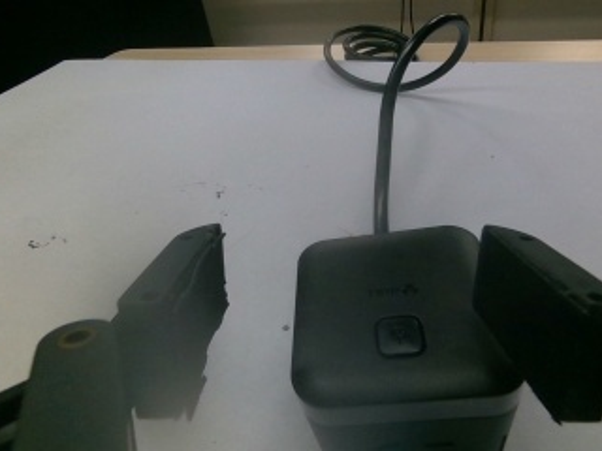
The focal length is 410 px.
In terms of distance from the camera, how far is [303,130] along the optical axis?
1.050 ft

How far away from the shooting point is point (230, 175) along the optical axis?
293mm

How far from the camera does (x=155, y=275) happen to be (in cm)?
8.0

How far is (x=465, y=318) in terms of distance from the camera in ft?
0.293

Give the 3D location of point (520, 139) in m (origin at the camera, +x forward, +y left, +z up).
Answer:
(0.256, -0.140, 0.055)

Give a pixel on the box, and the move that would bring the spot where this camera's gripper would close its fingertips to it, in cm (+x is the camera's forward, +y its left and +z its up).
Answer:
(399, 318), offset (0.0, -1.5, -1.9)

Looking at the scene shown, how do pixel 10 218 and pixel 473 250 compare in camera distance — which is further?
pixel 10 218

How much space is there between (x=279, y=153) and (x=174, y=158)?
8.9 cm

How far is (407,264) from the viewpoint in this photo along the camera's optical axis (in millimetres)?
126

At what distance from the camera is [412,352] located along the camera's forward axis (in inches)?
4.11

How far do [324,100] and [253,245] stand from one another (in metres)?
0.176

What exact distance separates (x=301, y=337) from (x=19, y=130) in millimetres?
467

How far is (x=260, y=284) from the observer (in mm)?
211

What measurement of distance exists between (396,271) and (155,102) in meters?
0.382

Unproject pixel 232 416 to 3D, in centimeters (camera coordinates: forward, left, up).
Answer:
(16.2, 2.7, -7.6)

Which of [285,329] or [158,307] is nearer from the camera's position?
[158,307]

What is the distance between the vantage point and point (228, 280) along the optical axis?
0.713 ft

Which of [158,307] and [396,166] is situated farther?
[396,166]
